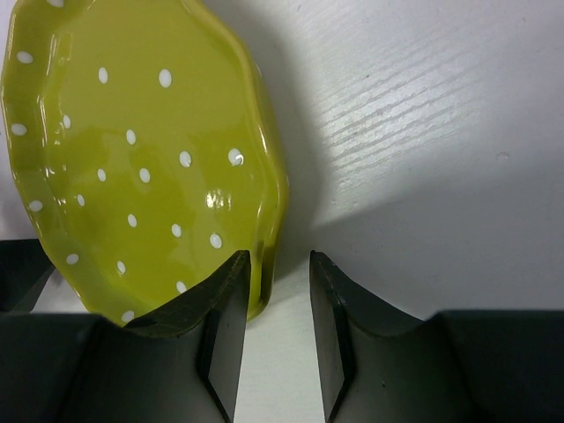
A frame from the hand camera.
Relative to the camera, the surface at (197, 223) is deeper than the surface at (380, 119) by 2.0 inches.
Measured in 3D, the distance from the surface at (197, 223) to the surface at (420, 310) is 4.2 inches.
Relative to the camera, the surface at (500, 112) sits at a depth of 4.1 inches.
